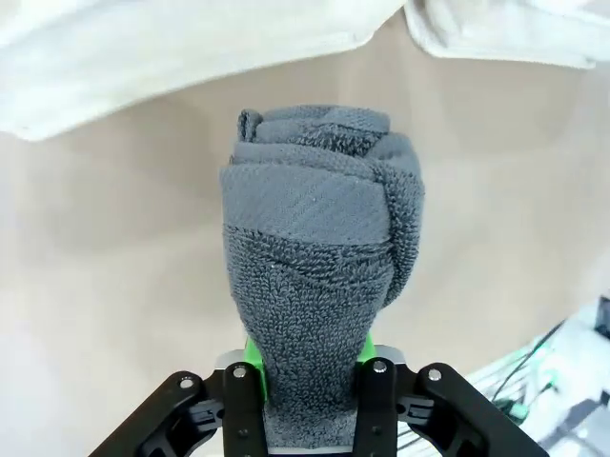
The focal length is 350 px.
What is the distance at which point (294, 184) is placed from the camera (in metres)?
0.102

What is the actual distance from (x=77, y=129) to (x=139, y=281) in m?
0.122

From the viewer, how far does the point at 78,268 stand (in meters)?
0.224

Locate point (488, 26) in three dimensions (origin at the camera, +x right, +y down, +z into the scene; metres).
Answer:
(0.123, -0.139, 0.178)

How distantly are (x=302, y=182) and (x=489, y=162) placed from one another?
248mm

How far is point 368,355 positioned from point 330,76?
0.643 feet

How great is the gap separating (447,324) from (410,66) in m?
0.232

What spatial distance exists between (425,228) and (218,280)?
0.560 ft

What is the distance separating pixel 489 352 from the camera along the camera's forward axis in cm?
32.2

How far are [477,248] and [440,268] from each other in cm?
4.4

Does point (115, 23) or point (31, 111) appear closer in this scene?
point (115, 23)

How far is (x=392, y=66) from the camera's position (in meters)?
0.242

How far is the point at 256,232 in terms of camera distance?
10.7 cm

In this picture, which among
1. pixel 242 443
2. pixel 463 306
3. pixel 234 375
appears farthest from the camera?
pixel 463 306

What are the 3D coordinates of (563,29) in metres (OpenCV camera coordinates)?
(0.186, -0.146, 0.163)

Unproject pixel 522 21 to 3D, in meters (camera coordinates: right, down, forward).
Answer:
(0.142, -0.138, 0.160)

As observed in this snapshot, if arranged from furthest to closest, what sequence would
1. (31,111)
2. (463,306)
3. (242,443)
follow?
(463,306) → (31,111) → (242,443)

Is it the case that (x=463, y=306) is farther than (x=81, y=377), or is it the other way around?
(x=463, y=306)

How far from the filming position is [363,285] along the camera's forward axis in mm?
110

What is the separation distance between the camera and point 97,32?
3.98 inches

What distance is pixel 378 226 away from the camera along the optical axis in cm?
10.4

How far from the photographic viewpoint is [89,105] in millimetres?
184

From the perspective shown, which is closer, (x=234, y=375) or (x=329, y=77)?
(x=234, y=375)
